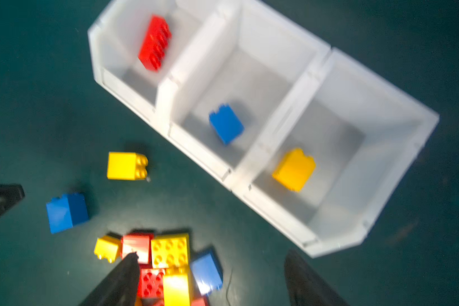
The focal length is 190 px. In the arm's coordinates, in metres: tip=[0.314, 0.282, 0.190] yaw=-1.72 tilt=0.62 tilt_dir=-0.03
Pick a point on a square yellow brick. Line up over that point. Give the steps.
Square yellow brick: at (170, 247)
Spot straight below the gripper: (216, 220)
Gap right in the picture ≈ -0.063 m
Gap up in the picture ≈ -0.033 m
Picture right, in the arm's axes = (cos(yaw), sin(yaw)) = (cos(-1.72), sin(-1.72)) = (-0.149, -0.989)
Picture up, in the arm's axes = (-sin(yaw), cos(yaw)) = (0.989, -0.149)
Move = gap right × picture right + gap up × picture up = -0.063 × (-0.149, -0.989) + (-0.033) × (0.989, -0.149) = (-0.023, 0.067) m
Goal = tip + move = (0.314, 0.282) + (-0.023, 0.067) = (0.291, 0.349) m
Distance to move = √((-0.023)² + 0.067²) = 0.071 m
Already lined up (within 0.02 m)? 0.071 ≥ 0.02, so no
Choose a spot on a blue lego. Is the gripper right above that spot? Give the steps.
Blue lego: at (225, 122)
Spot straight below the gripper: (216, 220)
Gap right in the picture ≈ 0.014 m
Gap up in the picture ≈ 0.123 m
Picture right, in the arm's axes = (cos(yaw), sin(yaw)) = (cos(-1.72), sin(-1.72)) = (-0.149, -0.989)
Picture up, in the arm's axes = (-sin(yaw), cos(yaw)) = (0.989, -0.149)
Move = gap right × picture right + gap up × picture up = 0.014 × (-0.149, -0.989) + 0.123 × (0.989, -0.149) = (0.120, -0.032) m
Goal = tip + move = (0.314, 0.282) + (0.120, -0.032) = (0.434, 0.250) m
Distance to move = √(0.120² + (-0.032)²) = 0.124 m
Lined up (within 0.02 m)? 0.124 ≥ 0.02, so no
